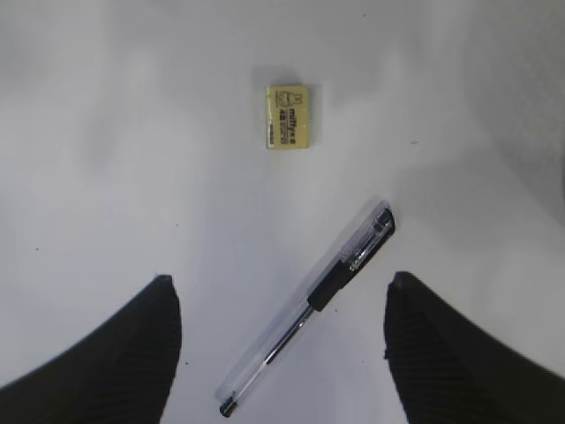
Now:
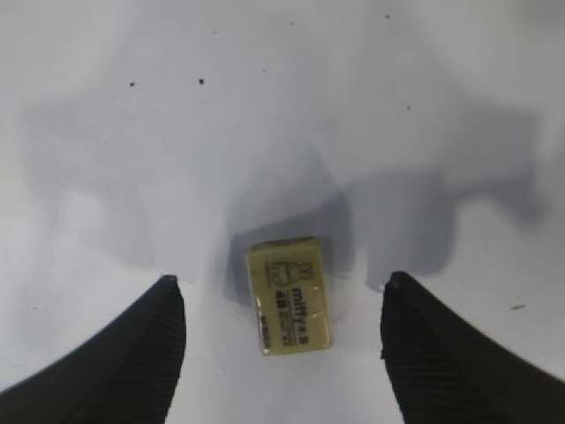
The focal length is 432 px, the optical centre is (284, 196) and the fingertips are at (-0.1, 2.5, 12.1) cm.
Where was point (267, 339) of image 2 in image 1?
[272, 139]
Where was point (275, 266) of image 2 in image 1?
[281, 94]
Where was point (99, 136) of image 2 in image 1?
out of view
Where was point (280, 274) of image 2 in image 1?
[283, 99]
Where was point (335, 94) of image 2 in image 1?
out of view
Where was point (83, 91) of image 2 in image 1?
out of view
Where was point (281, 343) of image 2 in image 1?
[279, 141]
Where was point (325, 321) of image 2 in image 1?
[306, 131]
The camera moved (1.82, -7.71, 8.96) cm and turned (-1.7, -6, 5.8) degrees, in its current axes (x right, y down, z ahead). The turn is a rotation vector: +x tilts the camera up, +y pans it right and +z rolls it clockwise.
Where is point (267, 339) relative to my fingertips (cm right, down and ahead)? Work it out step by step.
Same point in image 1: (272, 139)
Lens distortion: small
Without the rotation = (272, 139) rotated by (1.7, 6, -5.8) degrees = (311, 125)
Disparity in y = 125 − 339 = -214 px
Pixels from centre = 125 − 196 = -71 px
Depth = (focal length × move down − pixels from centre × move ahead) / disparity = (432 × (-7.71) − (-71) × 8.96) / (-214) = (-3330.72 − (-636.16)) / (-214) = -2694.56 / (-214) = 12.6 cm
Right of the camera = (x − centre x) × depth / focal length = (267 − 284) × 12.6 / 432 = -0.5 cm
Down from the camera = (y − centre y) × depth / focal length = (339 − 196) × 12.6 / 432 = 4.2 cm
Offset = (right, down, depth) − fingertips = (-0.5, 4.2, 12.6) − (-0.1, 2.5, 12.1) = (-0.4, 1.7, 0.5) cm
Would the fingertips close on that exact spot? maybe
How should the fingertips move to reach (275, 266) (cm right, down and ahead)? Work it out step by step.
Same point in image 1: (281, 94)
Lens distortion: small
Without the rotation = (281, 94) rotated by (1.7, 6, -5.8) degrees = (315, 79)
Disparity in y = 79 − 266 = -187 px
Pixels from centre = 79 − 196 = -117 px
Depth = (focal length × move down − pixels from centre × move ahead) / disparity = (432 × (-7.71) − (-117) × 8.96) / (-187) = (-3330.72 − (-1048.32)) / (-187) = -2282.4 / (-187) = 12.2 cm
Right of the camera = (x − centre x) × depth / focal length = (275 − 284) × 12.2 / 432 = -0.3 cm
Down from the camera = (y − centre y) × depth / focal length = (266 − 196) × 12.2 / 432 = 2.0 cm
Offset = (right, down, depth) − fingertips = (-0.3, 2.0, 12.2) − (-0.1, 2.5, 12.1) = (-0.2, -0.5, 0.1) cm
Would the fingertips close on that exact spot? yes
